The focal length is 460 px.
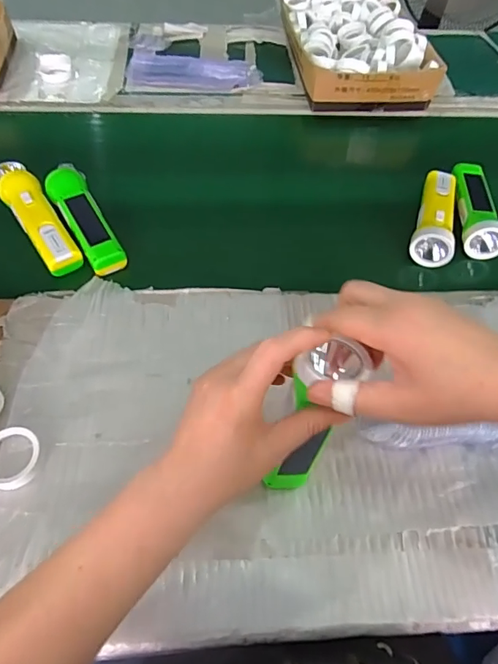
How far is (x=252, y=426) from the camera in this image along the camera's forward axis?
11.80 inches

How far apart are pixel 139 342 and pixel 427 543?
33.6cm

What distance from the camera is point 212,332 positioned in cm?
51.4

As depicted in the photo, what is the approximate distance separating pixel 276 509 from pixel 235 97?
61.6 cm

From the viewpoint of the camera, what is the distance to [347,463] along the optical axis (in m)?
0.446

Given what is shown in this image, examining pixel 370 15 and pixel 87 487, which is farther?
pixel 370 15

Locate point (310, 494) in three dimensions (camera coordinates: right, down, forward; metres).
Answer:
(0.057, 0.148, 0.429)

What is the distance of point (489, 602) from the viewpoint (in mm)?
388

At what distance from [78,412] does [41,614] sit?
21.0 cm

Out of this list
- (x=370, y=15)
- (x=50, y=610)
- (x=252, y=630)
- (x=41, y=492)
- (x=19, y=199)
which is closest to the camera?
(x=50, y=610)

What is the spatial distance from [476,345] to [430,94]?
1.863 feet

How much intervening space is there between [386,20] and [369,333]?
0.681 metres

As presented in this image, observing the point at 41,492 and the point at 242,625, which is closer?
the point at 242,625

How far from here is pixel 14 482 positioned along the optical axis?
415mm

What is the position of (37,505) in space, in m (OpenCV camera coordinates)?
(-0.183, 0.150, 0.411)

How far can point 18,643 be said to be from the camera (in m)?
0.262

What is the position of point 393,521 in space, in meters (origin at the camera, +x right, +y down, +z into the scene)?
(0.129, 0.168, 0.416)

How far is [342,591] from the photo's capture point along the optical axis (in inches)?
15.29

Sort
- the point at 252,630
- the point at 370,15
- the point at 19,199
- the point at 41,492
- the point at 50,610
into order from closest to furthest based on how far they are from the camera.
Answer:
the point at 50,610 → the point at 252,630 → the point at 41,492 → the point at 19,199 → the point at 370,15

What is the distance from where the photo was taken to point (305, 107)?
71.8cm

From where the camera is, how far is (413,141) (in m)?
0.765

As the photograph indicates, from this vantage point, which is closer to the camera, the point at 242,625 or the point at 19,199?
the point at 242,625

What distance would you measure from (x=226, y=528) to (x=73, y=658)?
0.510 ft
